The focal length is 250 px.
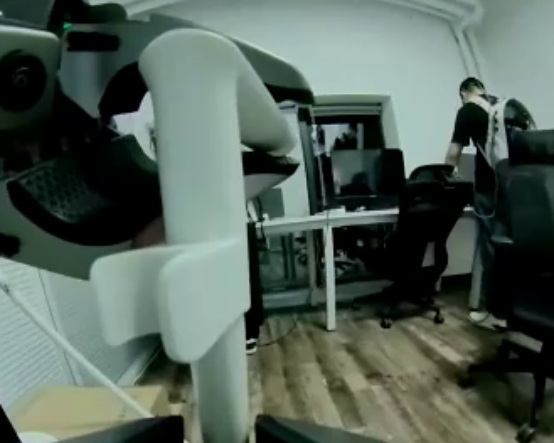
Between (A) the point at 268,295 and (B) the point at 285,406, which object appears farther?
(A) the point at 268,295

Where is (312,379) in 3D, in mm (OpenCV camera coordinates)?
(205, 753, 1098)

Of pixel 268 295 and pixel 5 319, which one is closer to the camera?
pixel 5 319

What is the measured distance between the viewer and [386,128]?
2.53m

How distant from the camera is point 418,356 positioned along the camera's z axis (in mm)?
1225

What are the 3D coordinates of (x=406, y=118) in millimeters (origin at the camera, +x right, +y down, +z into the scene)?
(1219, -989, 2398)

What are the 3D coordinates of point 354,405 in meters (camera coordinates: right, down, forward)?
(0.365, 0.735, 0.893)

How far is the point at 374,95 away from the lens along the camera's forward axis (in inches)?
92.78

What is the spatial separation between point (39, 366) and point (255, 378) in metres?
0.99

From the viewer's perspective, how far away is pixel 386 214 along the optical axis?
1643 mm

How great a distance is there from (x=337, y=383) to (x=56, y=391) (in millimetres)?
1163

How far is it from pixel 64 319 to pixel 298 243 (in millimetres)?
2134

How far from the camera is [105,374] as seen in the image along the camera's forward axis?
2.824ft

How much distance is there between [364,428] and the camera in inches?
29.55

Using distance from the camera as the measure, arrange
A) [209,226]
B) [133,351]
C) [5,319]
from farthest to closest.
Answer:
[133,351], [5,319], [209,226]

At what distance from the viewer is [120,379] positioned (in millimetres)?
985

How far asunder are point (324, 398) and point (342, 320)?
0.89 metres

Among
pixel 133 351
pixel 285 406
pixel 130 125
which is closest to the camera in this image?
pixel 285 406

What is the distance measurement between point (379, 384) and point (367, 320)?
764 mm

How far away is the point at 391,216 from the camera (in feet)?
5.40

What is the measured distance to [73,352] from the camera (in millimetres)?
317

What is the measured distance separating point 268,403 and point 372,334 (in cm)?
90.0

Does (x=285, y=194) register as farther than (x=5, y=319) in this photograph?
Yes
